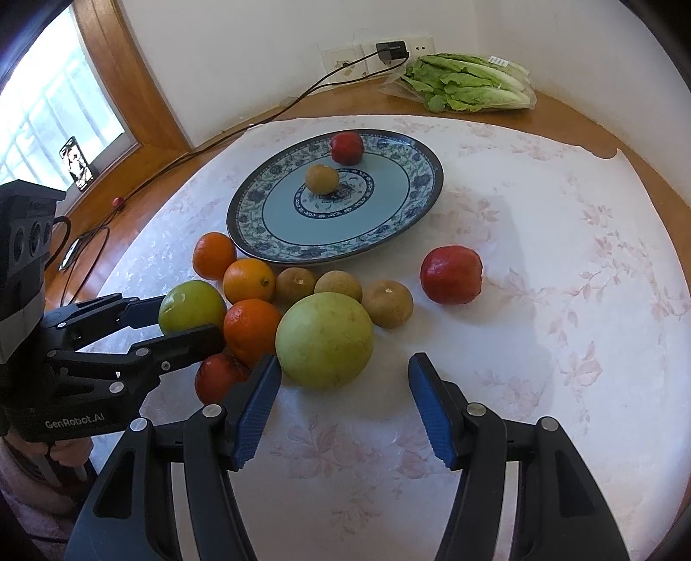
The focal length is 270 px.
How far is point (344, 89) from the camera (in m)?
0.422
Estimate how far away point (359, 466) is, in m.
0.104
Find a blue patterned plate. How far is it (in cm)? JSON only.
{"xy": [279, 222], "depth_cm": 19.8}
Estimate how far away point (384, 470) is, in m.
0.101
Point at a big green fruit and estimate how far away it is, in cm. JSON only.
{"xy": [324, 335], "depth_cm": 10.0}
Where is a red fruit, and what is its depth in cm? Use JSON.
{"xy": [452, 269], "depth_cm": 11.9}
